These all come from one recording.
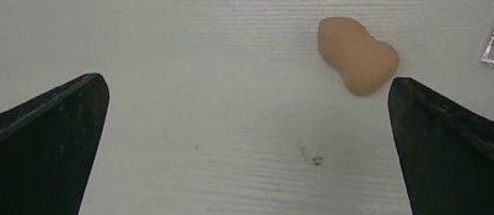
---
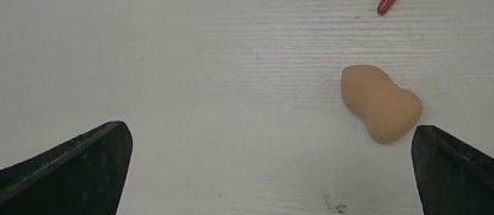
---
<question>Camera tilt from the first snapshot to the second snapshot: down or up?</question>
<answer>up</answer>
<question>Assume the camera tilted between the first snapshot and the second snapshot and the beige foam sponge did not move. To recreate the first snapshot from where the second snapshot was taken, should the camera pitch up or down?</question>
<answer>down</answer>
